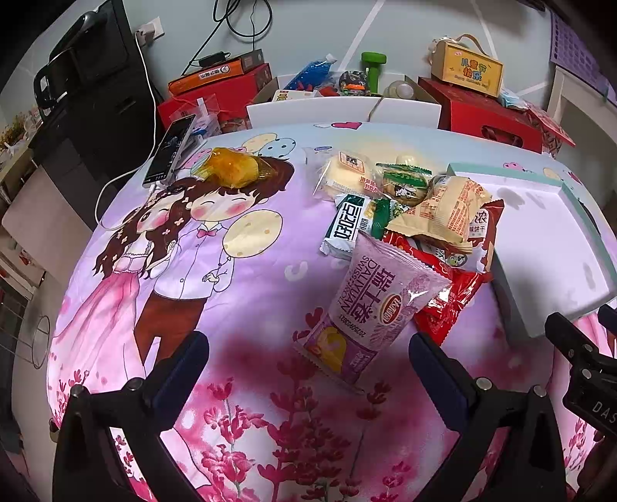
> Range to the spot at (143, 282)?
23.3 cm.
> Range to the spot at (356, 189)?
23.0 cm.
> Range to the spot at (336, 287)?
20.4 cm.
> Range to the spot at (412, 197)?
20.4 cm.
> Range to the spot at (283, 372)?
17.0 cm.
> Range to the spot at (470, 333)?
16.3 cm.
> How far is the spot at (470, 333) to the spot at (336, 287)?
12.8 cm.
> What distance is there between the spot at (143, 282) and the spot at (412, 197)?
30.8 cm.
